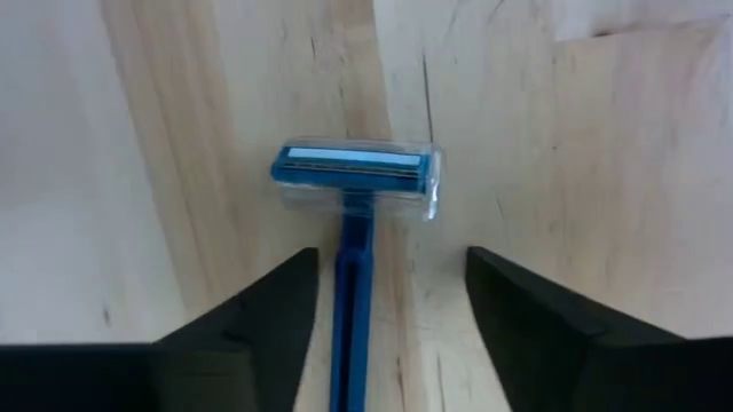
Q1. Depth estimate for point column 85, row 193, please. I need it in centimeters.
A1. 10.8 cm

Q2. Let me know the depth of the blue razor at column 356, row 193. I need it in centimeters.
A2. 9.1 cm

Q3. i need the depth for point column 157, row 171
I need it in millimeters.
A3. 105 mm

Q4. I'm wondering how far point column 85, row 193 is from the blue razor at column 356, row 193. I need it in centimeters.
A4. 8.2 cm

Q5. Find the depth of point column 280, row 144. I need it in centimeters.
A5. 10.1 cm

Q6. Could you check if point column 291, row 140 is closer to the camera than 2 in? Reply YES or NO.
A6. NO

